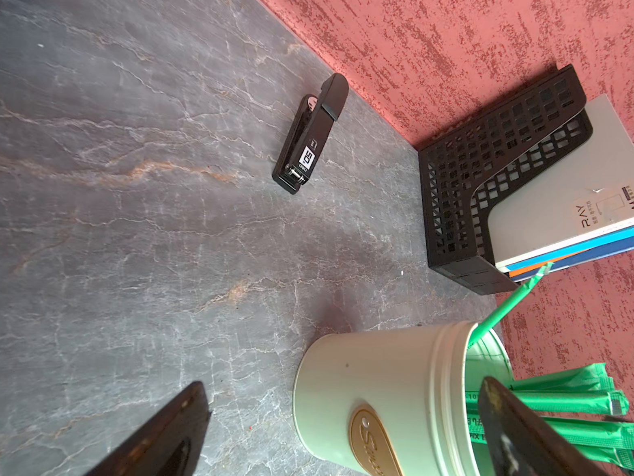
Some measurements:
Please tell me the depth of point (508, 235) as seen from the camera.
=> 46.9 centimetres
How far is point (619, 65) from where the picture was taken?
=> 41.5 centimetres
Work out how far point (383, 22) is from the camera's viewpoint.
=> 39.8 centimetres
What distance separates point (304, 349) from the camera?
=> 27.2 centimetres
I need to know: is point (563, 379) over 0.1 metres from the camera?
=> yes
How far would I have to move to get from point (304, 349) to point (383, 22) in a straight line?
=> 43.5 centimetres
